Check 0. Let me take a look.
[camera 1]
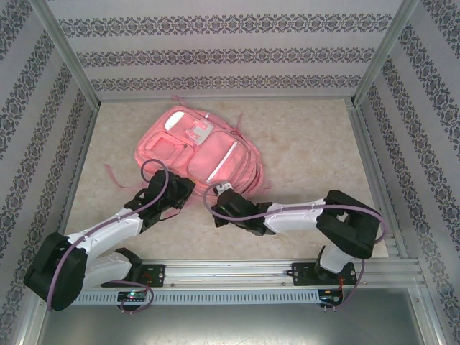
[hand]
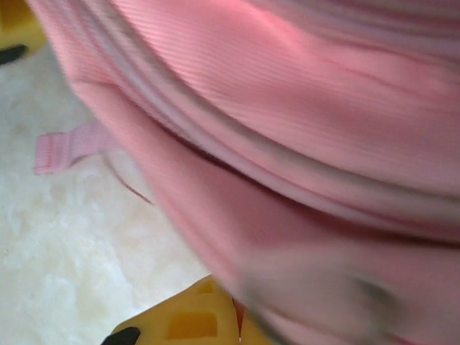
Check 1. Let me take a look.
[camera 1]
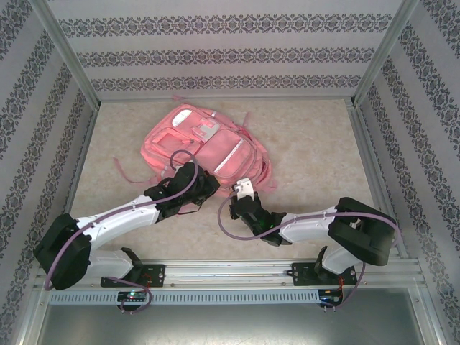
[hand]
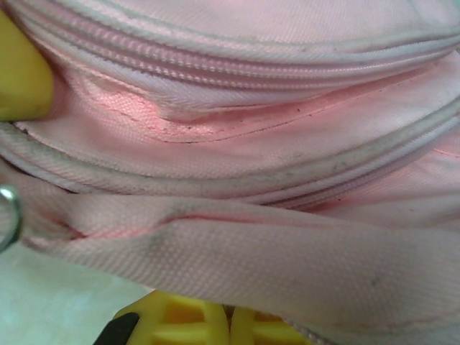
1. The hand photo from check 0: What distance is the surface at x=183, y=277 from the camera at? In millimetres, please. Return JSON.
{"result_mm": 146}
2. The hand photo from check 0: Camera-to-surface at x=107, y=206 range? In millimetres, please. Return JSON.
{"result_mm": 174}
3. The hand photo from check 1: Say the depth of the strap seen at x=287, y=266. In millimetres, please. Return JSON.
{"result_mm": 57}
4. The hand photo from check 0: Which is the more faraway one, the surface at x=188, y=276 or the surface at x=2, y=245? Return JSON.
{"result": "surface at x=2, y=245"}
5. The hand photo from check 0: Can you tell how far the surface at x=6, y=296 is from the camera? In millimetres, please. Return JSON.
{"result_mm": 183}
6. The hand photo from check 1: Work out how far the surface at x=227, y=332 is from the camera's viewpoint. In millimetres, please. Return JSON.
{"result_mm": 63}
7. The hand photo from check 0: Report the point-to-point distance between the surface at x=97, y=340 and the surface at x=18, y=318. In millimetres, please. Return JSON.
{"result_mm": 57}
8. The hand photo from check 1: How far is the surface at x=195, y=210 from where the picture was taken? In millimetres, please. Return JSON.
{"result_mm": 62}
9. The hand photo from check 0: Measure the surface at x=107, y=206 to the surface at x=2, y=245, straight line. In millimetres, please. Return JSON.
{"result_mm": 80}
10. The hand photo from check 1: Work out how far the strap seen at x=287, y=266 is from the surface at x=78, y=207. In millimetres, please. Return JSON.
{"result_mm": 46}
